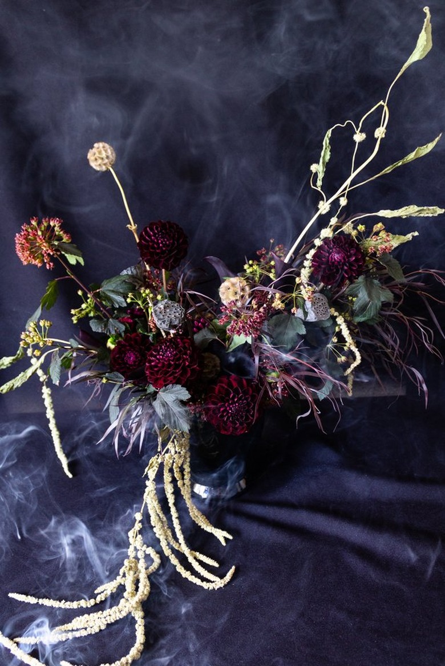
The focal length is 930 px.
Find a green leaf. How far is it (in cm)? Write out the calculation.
Pixel: (420, 44)
Endpoints: (396, 80), (429, 9)
Apparent size = sqrt((429 - 396)^2 + (80 - 9)^2) = 78 px
Physical size ≈ 11.5 cm
Depth = focal length * physical size / apparent size = 930 * 11.5 / 78 = 137.1 cm
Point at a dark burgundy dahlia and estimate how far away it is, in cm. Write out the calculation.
Pixel: (231, 405)
Endpoints: (225, 434), (238, 377)
Apparent size = sqrt((238 - 225)^2 + (434 - 377)^2) = 58 px
Physical size ≈ 9.4 cm
Depth = focal length * physical size / apparent size = 930 * 9.4 / 58 = 150.7 cm
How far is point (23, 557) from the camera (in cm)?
157.3
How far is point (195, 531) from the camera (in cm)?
161.3
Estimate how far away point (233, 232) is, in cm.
190.4
